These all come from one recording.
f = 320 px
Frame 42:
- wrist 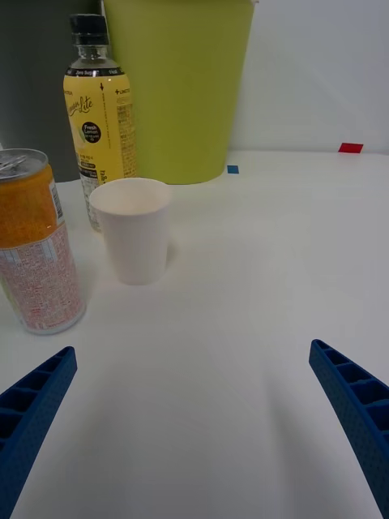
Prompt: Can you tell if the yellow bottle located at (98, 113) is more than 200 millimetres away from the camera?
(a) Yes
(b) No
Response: a

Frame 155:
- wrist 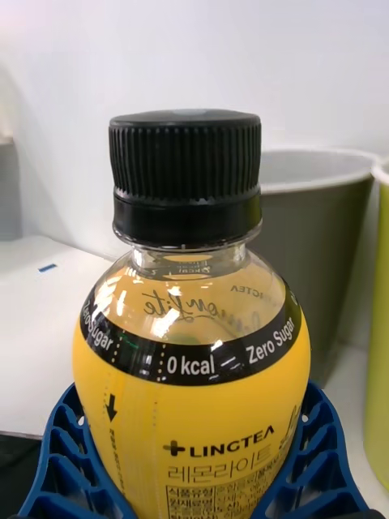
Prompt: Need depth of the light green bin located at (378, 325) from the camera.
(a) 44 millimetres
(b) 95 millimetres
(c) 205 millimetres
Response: c

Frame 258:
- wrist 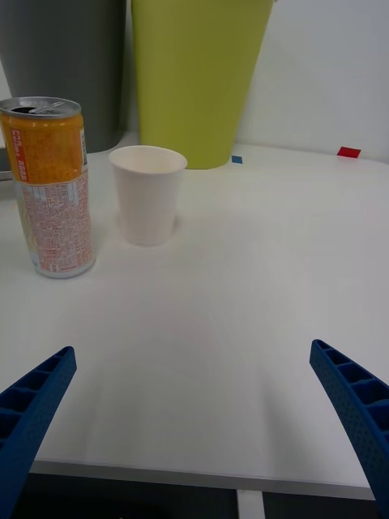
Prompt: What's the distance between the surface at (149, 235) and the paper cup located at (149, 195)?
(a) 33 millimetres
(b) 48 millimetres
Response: b

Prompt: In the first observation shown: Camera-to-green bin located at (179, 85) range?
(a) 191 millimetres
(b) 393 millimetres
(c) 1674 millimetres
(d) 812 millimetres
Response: b

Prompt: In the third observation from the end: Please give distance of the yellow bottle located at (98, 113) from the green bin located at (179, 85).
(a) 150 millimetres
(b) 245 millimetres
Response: a

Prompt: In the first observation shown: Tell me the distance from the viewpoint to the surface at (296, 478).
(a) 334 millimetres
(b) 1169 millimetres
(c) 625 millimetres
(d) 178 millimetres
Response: d

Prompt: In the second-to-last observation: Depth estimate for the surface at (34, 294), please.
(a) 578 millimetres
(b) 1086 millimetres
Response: a

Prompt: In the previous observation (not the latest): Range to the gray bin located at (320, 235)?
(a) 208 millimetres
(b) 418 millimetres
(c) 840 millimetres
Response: a

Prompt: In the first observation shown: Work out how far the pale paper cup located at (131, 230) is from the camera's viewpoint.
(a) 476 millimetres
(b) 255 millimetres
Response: b

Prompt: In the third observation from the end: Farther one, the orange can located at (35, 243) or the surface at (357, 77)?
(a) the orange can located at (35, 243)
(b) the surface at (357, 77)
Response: b

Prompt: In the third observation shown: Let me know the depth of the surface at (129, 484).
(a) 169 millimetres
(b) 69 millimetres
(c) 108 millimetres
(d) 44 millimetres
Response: a

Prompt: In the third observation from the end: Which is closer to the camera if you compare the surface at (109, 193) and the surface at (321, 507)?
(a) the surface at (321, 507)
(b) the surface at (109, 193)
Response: a

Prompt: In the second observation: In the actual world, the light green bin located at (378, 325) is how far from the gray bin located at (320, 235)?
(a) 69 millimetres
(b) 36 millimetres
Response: a

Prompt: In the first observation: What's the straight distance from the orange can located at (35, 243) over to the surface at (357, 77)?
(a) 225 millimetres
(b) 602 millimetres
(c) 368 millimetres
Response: b

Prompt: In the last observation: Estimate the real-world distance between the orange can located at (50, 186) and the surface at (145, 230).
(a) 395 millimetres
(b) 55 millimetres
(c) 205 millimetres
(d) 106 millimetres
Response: d

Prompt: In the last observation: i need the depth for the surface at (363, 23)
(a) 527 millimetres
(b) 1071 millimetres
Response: a

